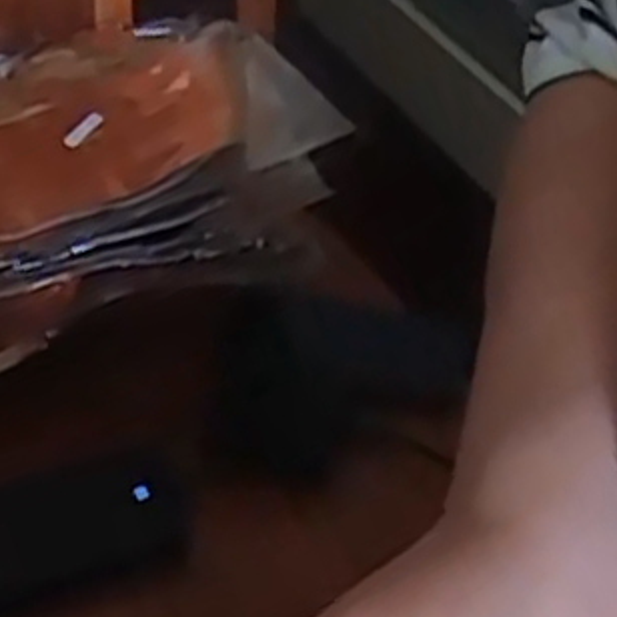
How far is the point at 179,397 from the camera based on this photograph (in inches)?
34.82

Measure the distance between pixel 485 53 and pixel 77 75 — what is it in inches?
42.43

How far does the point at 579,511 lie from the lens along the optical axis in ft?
0.926

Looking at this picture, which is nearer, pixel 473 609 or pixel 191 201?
pixel 473 609

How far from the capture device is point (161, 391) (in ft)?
2.889

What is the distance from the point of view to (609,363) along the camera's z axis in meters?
0.311

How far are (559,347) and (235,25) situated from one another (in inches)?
28.04

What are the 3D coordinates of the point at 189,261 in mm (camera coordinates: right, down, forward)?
(-75, -30, 827)

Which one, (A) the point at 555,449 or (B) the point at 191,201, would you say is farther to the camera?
(B) the point at 191,201

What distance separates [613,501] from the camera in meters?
0.286

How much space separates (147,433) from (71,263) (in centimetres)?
12.4

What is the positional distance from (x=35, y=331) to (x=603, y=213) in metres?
0.526

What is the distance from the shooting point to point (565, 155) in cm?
37.1

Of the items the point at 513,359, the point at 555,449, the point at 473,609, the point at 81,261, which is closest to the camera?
the point at 473,609

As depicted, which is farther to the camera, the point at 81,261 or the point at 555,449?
the point at 81,261

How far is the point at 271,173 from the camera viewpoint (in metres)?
0.846

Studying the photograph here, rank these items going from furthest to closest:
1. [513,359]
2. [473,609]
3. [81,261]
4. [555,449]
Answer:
[81,261] → [513,359] → [555,449] → [473,609]

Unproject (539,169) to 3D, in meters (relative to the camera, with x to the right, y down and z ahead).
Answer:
(0.065, -0.039, 0.376)

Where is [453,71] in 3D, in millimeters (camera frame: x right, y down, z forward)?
(225, -368, 2047)

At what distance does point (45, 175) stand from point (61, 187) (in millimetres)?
18

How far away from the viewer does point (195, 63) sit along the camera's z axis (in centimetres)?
94.7

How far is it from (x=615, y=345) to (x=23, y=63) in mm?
723

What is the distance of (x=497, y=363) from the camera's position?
33.4 cm
